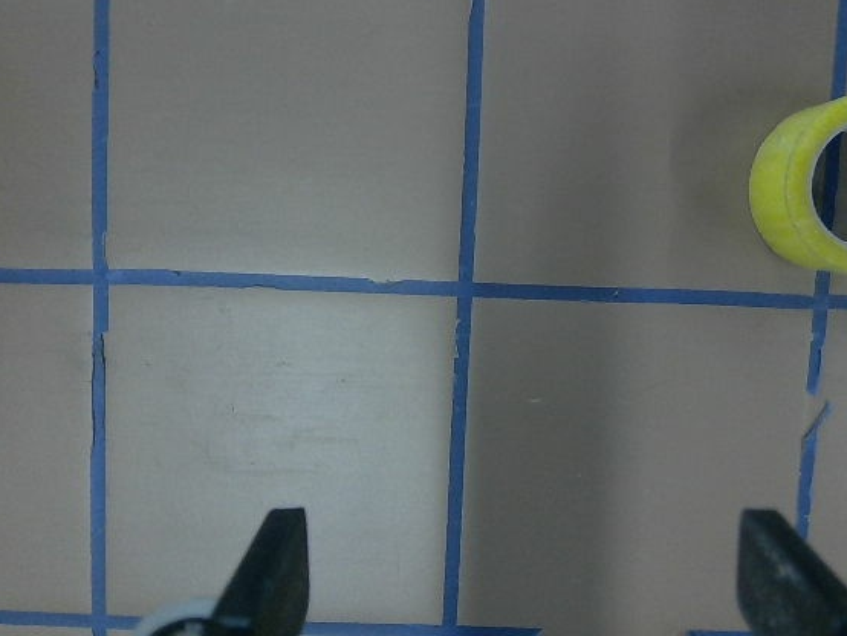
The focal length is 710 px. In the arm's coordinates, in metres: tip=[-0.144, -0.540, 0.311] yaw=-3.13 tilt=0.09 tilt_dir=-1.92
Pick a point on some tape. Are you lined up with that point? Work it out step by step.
Tape: pixel (778, 184)
Spot straight below the gripper: (470, 344)
Gap right in the picture: about 0.189 m
Gap up in the picture: about 0.100 m
Picture right, in the arm's axes = (cos(yaw), sin(yaw)) = (cos(-3.13), sin(-3.13)) = (-1.000, -0.012)
Picture up, in the arm's axes = (-sin(yaw), cos(yaw)) = (0.012, -1.000)
Move = gap right * picture right + gap up * picture up = 0.189 * (-1.000, -0.012) + 0.100 * (0.012, -1.000) = (-0.188, -0.102) m
New position = tip + move = (-0.144, -0.540) + (-0.188, -0.102) = (-0.332, -0.642) m
Distance to move = sqrt((-0.188)^2 + (-0.102)^2) = 0.214 m
Lined up (within 0.02 m)? 0.214 >= 0.02, so no
